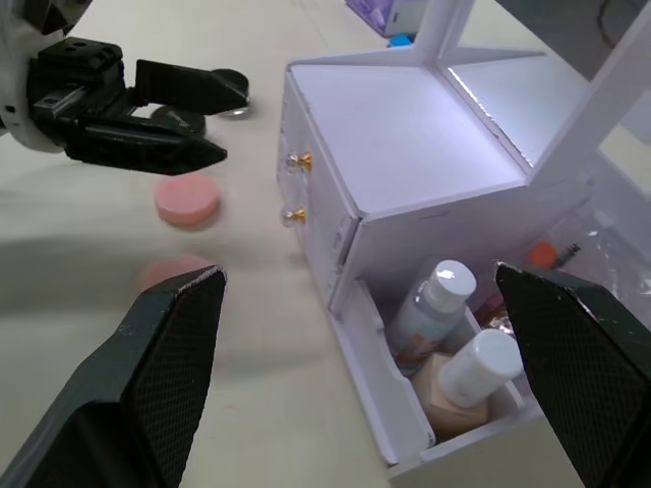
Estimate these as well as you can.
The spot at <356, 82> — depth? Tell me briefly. Roughly 11.8 inches.
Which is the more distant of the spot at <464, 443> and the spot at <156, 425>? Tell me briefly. I think the spot at <464, 443>.
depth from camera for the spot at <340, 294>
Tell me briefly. The depth is 10.7 inches.
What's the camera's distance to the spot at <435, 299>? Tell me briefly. 8.4 inches.
